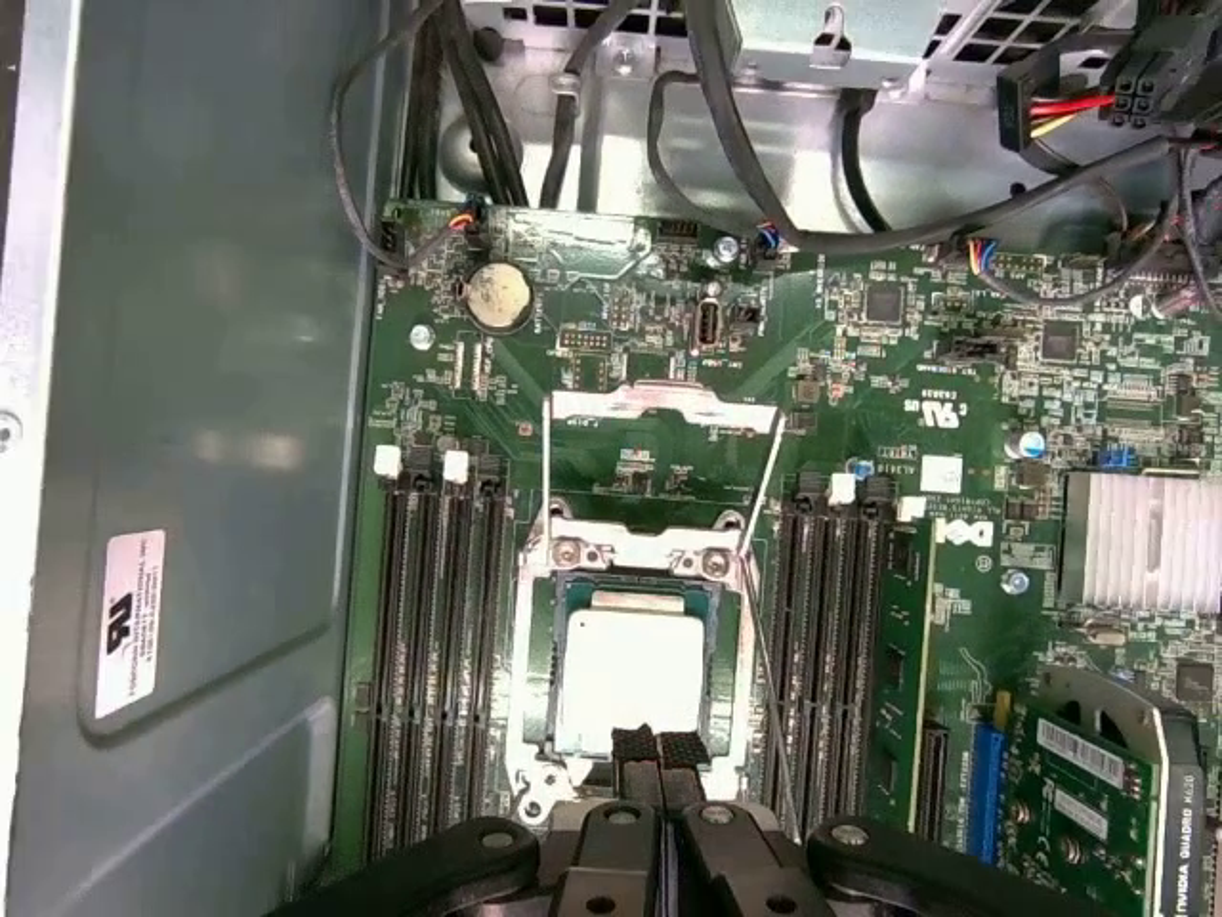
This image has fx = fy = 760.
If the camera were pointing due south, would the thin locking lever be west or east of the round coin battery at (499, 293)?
West
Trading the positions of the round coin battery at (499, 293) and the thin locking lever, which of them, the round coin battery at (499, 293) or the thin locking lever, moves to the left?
The thin locking lever
